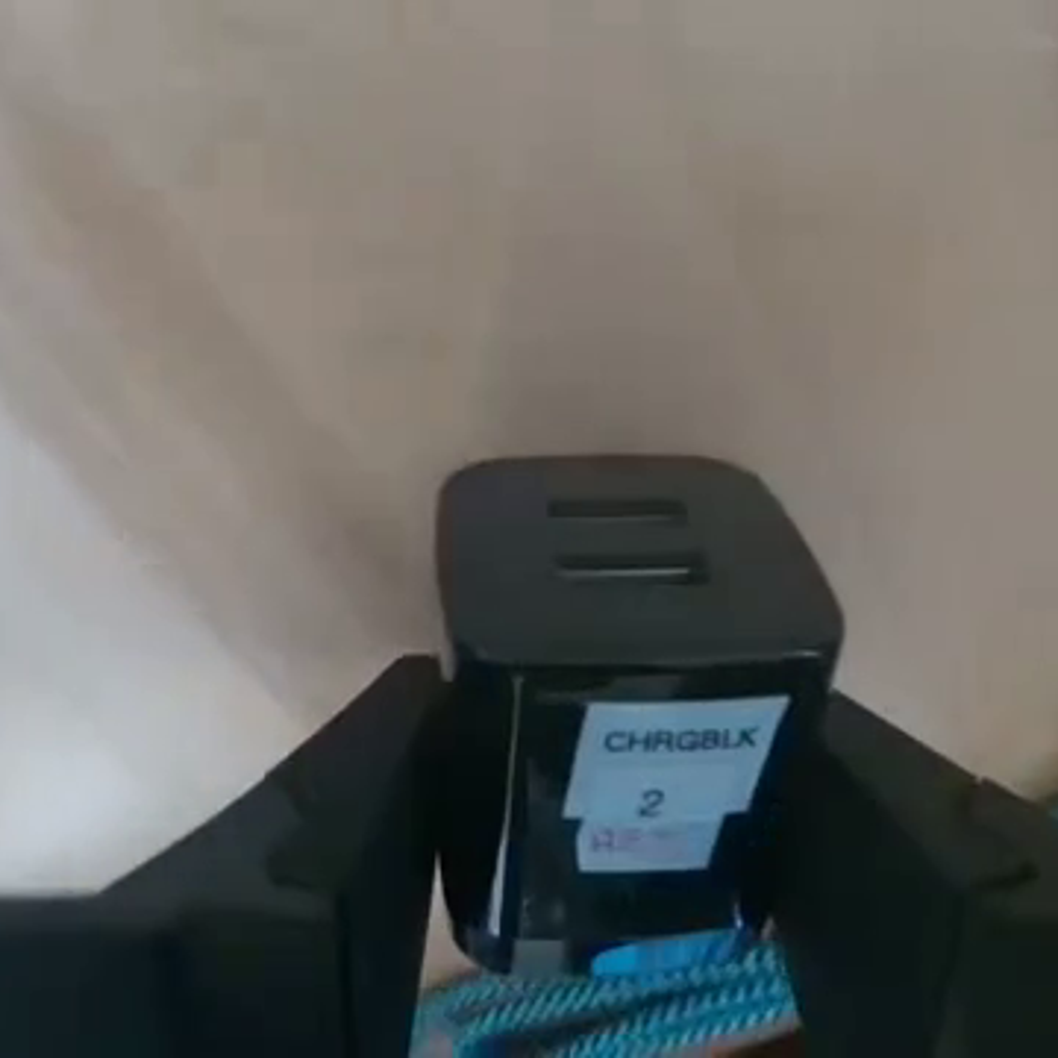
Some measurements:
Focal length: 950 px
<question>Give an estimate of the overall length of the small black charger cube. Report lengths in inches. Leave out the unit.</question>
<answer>1.8</answer>
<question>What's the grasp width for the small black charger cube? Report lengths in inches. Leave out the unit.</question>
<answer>1.2</answer>
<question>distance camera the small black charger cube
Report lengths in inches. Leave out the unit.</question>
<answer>2.9</answer>
